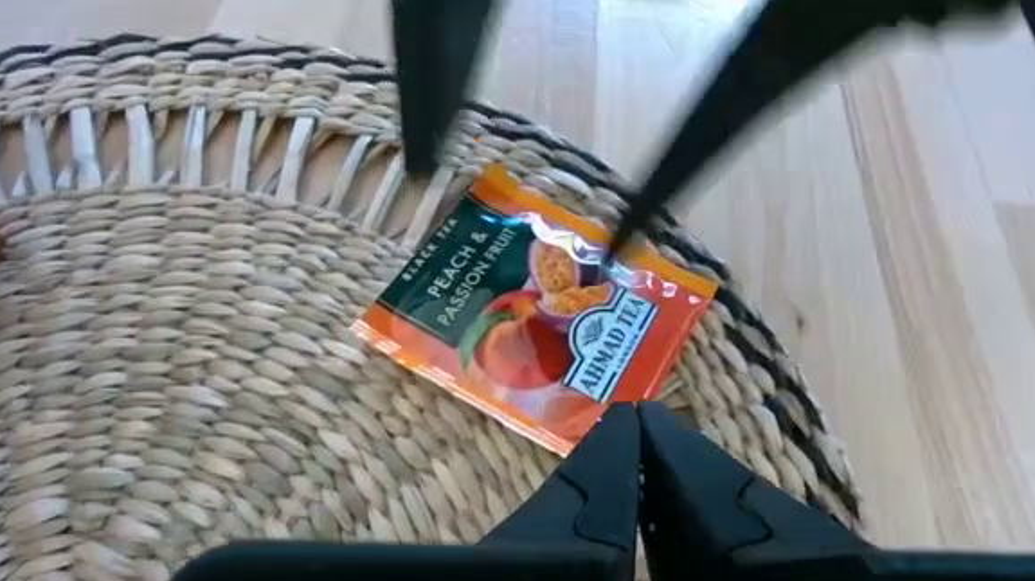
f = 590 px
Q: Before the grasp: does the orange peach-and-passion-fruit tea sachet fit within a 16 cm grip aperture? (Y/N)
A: Y
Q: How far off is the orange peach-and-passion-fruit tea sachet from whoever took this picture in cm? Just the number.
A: 16.3
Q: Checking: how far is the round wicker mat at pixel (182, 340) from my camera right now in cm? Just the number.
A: 15.6
